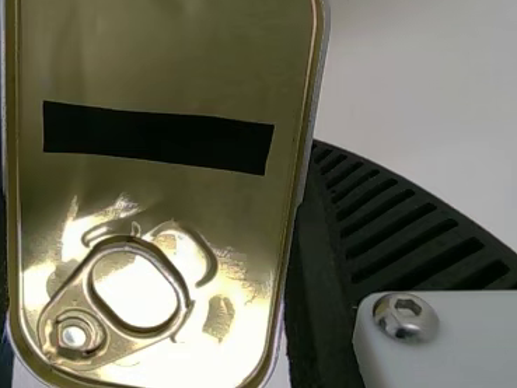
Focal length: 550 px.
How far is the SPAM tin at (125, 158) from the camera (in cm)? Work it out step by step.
Actual span: about 5.4 cm
Edges: (3, 158), (308, 158)
Span in pixels = 308 - 3 = 305 px
Distance = focal length * actual span / span in pixels = 550 * 5.4 / 305 = 9.7 cm
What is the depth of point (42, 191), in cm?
10.0
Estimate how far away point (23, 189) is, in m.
0.10
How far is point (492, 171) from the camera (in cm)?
19.2
